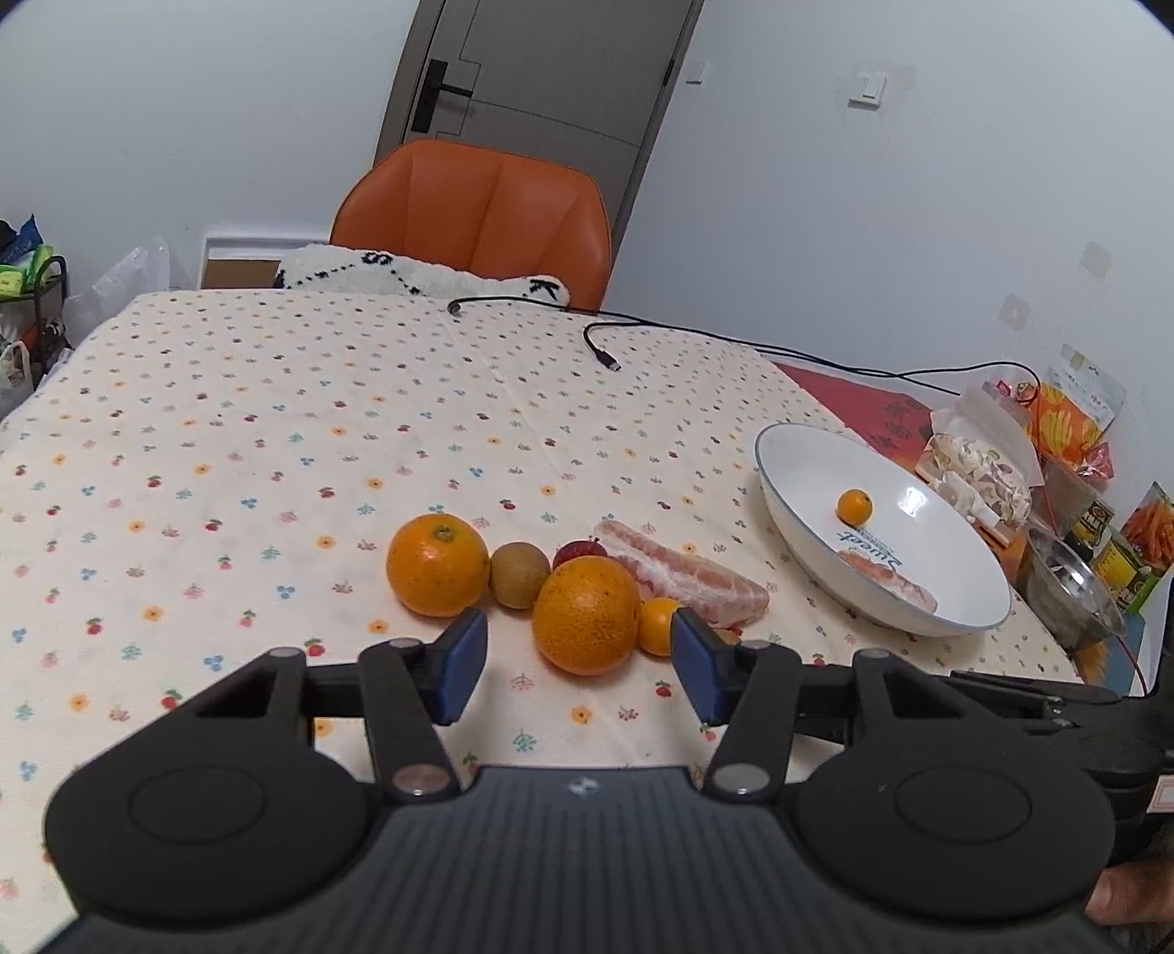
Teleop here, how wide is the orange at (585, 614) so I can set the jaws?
3.7 cm

